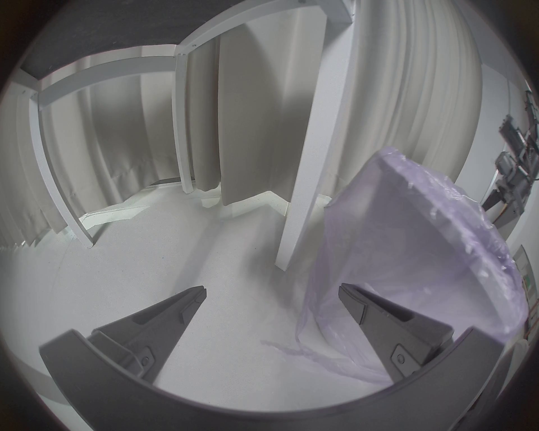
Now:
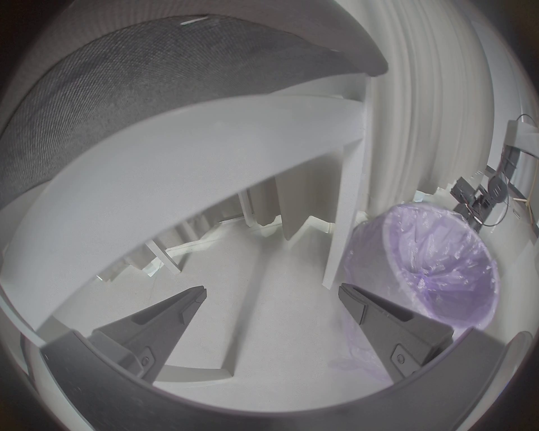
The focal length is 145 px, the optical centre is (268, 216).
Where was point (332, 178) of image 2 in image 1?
[296, 137]
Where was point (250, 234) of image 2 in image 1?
[184, 201]
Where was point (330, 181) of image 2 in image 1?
[292, 141]
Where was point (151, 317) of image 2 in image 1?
on the gripper
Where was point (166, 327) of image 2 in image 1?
on the gripper
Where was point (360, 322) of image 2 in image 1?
on the gripper
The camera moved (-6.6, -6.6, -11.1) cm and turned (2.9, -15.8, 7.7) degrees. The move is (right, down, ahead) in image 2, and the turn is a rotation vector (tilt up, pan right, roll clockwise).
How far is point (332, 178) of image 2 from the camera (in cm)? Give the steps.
Match in image 1: (296, 137)
Lens distortion: too large to triangulate
Depth by eye ≈ 39.9 cm
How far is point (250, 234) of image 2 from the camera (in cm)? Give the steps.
Match in image 1: (184, 201)
Lens distortion: too large to triangulate
Depth by eye ≈ 56.2 cm
